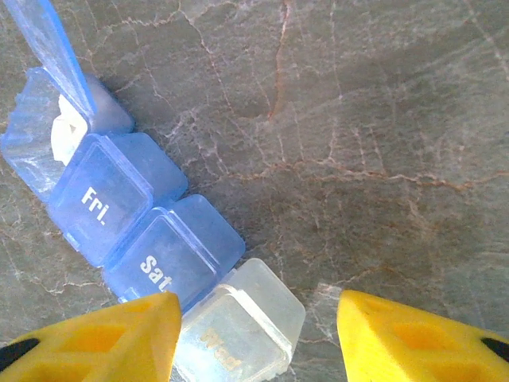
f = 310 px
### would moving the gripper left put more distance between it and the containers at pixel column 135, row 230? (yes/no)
No.

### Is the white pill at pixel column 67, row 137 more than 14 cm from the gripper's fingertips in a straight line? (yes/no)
No.

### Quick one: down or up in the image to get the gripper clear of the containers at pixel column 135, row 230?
Down.

